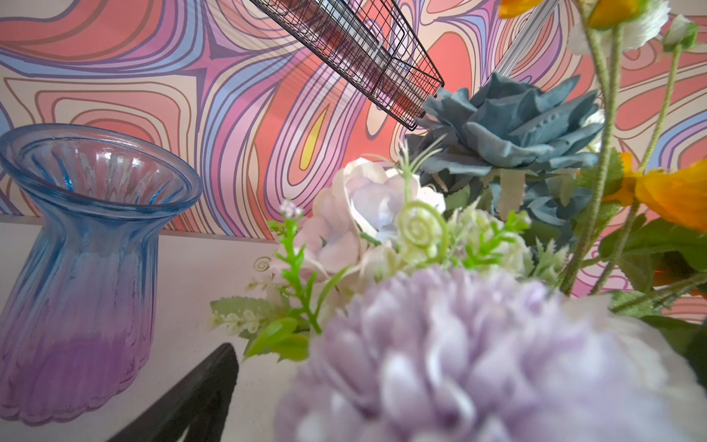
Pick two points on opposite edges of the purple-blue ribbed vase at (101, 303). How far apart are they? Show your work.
True size ≈ 23.3 cm
Opposite edges: (101, 129), (101, 405)
Size in pixels = 405 - 129 = 276 px
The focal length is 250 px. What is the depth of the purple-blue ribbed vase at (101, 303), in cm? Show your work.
Depth = focal length * true size / size in pixels = 250 * 23.3 / 276 = 21.1 cm
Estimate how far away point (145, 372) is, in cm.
27.2
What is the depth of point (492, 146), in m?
0.12
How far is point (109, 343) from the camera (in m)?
0.20
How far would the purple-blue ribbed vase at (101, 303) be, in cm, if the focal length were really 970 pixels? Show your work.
Depth = focal length * true size / size in pixels = 970 * 23.3 / 276 = 81.9 cm
